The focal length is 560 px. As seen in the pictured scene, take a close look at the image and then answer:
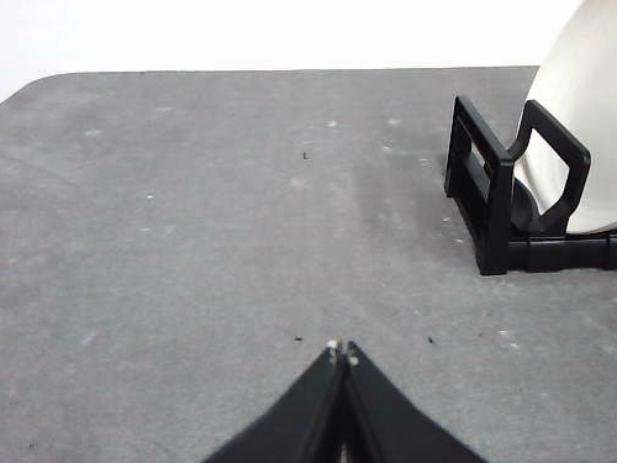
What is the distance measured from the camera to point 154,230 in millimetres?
411

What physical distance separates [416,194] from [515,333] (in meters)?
0.17

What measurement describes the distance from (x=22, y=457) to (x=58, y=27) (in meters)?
0.63

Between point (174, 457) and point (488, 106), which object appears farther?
point (488, 106)

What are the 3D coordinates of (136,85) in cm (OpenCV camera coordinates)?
(-20.9, -17.7, 70.5)

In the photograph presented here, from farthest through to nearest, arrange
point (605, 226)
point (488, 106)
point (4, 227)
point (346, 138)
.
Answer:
point (488, 106) → point (346, 138) → point (4, 227) → point (605, 226)

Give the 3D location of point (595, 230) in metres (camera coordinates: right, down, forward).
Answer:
(0.177, -0.001, 0.338)

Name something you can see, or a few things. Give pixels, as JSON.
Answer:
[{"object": "black plate rack", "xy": [517, 193]}]

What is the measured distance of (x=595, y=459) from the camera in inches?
9.34

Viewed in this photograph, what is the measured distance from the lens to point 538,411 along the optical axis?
0.26 metres

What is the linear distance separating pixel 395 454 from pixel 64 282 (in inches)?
12.81

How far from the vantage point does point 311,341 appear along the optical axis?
0.31m

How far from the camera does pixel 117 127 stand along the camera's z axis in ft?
1.92

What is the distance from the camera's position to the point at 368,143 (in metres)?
0.54

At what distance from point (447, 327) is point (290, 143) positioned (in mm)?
285

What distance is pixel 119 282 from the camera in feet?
1.18

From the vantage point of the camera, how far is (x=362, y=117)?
23.59 inches
